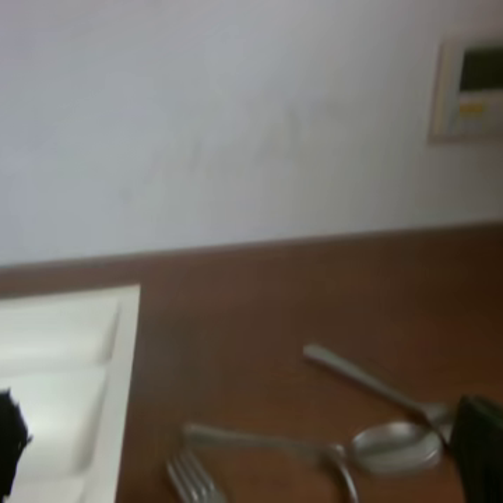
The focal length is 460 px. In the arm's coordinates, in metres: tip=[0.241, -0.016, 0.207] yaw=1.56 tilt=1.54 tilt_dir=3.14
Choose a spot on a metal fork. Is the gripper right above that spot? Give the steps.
Metal fork: pixel (190, 479)
Spot straight below the gripper: below the picture
Offset right in the picture ≈ -0.045 m
Offset up in the picture ≈ 0.149 m
Picture right, in the arm's axes = (cos(yaw), sin(yaw)) = (cos(1.56), sin(1.56)) = (0.011, 1.000)
Picture up, in the arm's axes = (-sin(yaw), cos(yaw)) = (-1.000, 0.011)
Move = offset right × picture right + offset up × picture up = -0.045 × (0.011, 1.000) + 0.149 × (-1.000, 0.011) = (-0.149, -0.043) m
New position = tip + move = (0.241, -0.016) + (-0.149, -0.043) = (0.092, -0.059) m
Length of the move = √((-0.149)² + (-0.043)²) = 0.155 m
Lined up (within 0.02 m)? 0.155 ≥ 0.02, so no
